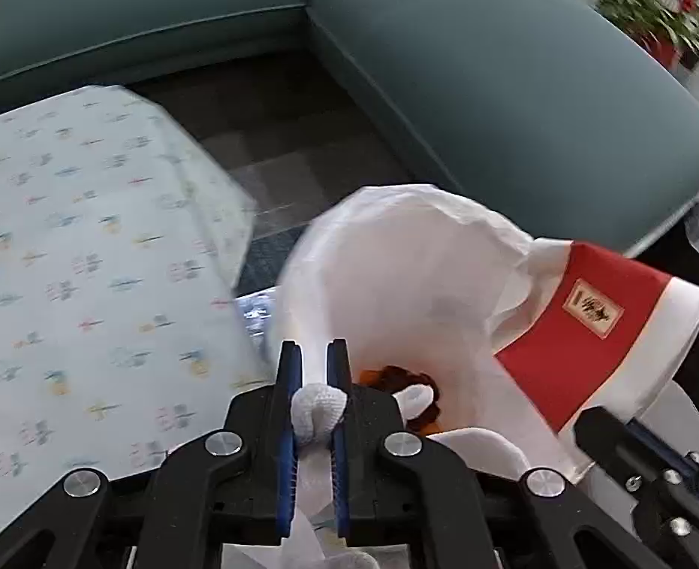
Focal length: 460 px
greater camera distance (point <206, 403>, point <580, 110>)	point <580, 110>
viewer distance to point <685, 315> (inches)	5.6
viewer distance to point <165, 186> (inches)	14.1
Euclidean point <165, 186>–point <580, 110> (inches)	23.6
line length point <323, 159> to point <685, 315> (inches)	37.7
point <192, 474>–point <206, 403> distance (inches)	8.6
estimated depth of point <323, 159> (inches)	40.6
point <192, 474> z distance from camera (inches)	2.8
